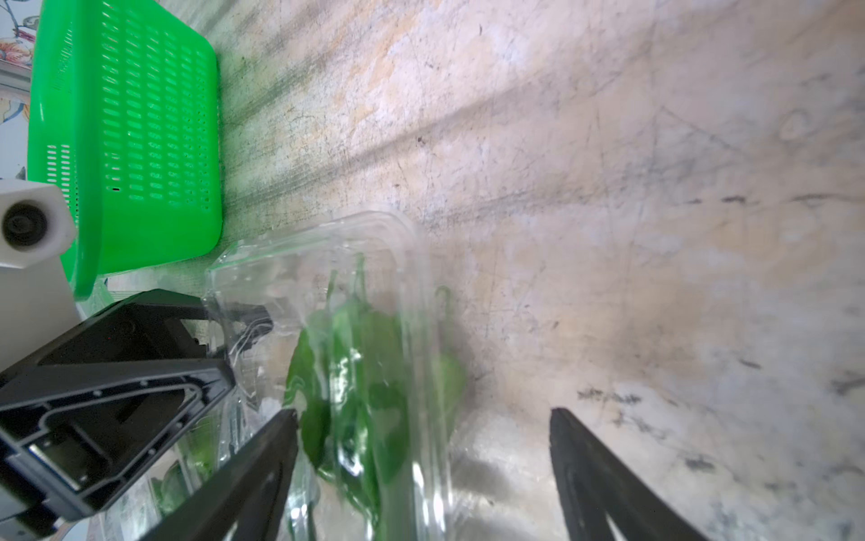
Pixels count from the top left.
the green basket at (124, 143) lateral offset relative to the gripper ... left 0.22m
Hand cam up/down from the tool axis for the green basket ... up
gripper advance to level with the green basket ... 0.17m
